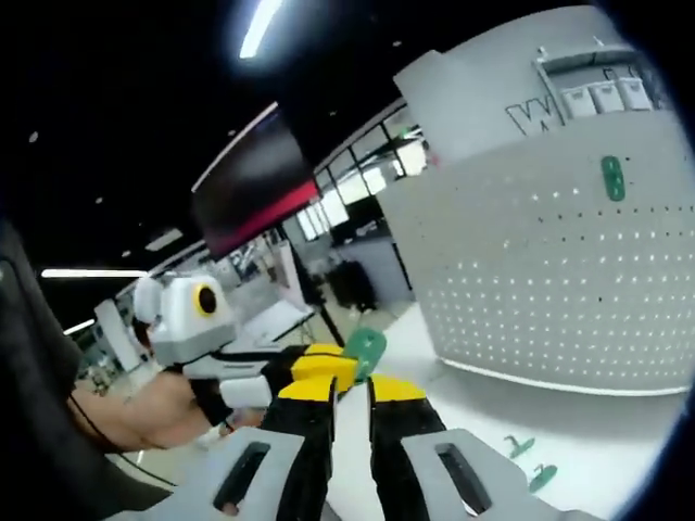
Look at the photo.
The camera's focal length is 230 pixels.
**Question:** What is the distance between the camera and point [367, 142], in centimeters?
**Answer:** It's about 387.2 cm away.

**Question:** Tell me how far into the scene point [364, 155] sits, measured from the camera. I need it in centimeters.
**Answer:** It's about 409.7 cm away.

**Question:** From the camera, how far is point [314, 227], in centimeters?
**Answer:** Its depth is about 554.2 cm.

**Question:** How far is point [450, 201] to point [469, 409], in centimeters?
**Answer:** About 33.5 cm, straight-line.

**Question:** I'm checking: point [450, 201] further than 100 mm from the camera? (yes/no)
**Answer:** yes

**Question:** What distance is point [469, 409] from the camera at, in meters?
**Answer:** Depth: 0.298 m.

